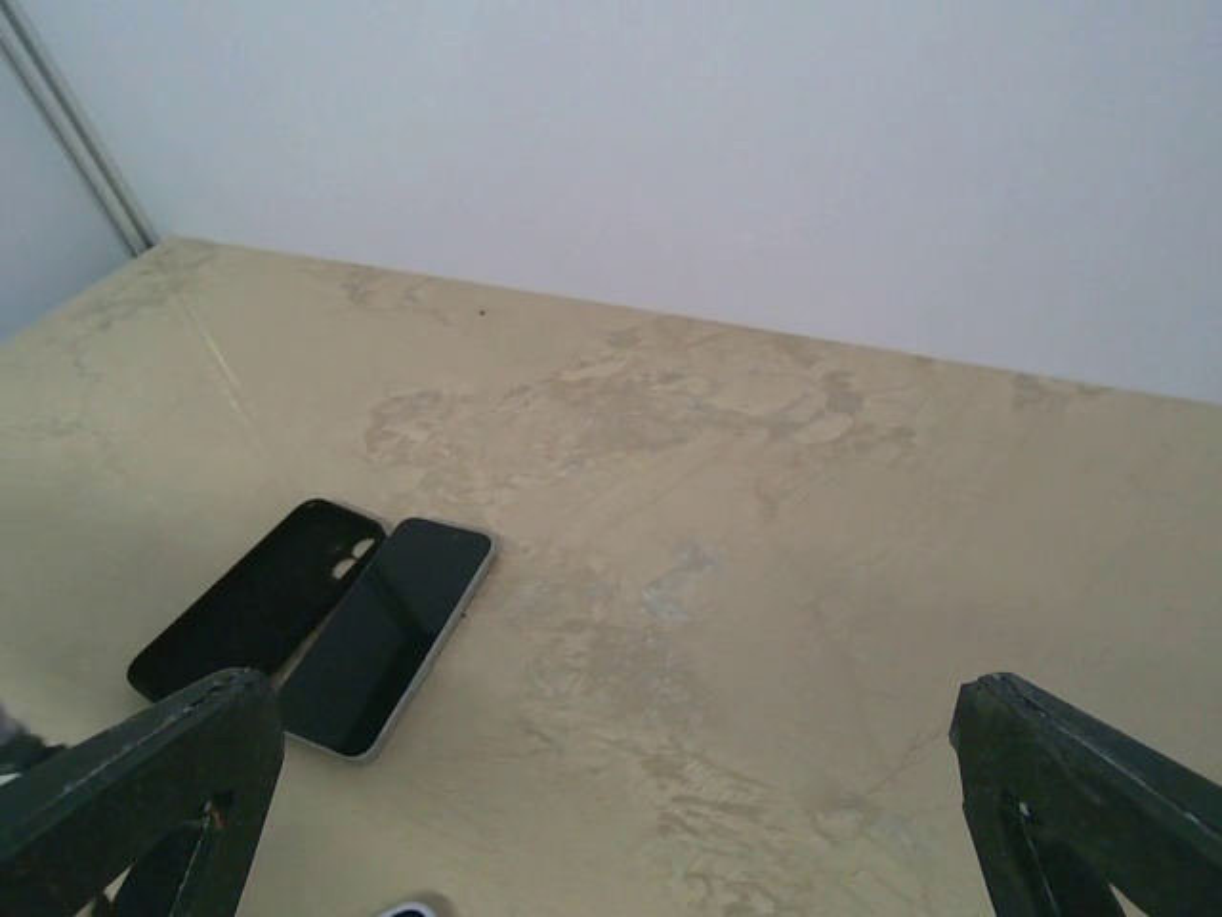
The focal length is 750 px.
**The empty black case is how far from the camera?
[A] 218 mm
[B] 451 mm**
B

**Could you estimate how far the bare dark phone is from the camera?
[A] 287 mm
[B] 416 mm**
B

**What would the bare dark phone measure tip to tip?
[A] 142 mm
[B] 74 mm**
A

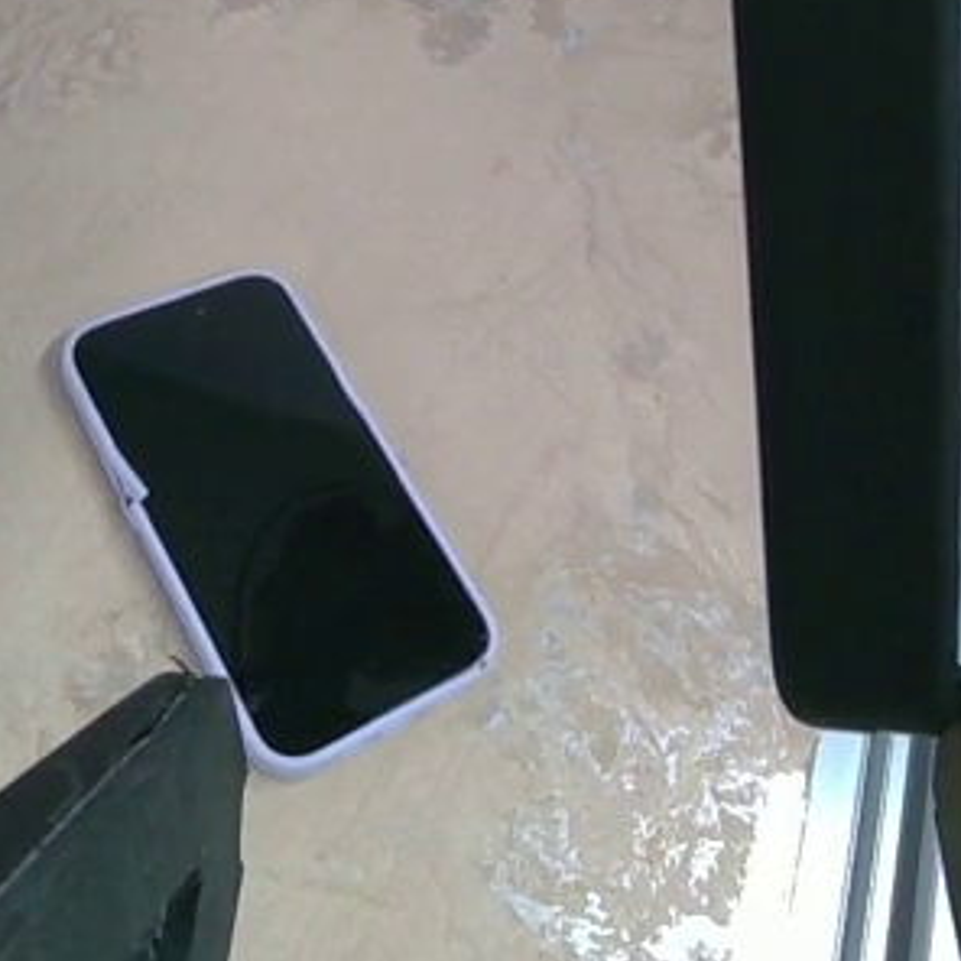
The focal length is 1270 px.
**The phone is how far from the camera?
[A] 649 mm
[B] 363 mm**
B

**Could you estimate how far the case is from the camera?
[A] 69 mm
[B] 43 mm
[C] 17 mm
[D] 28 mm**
A

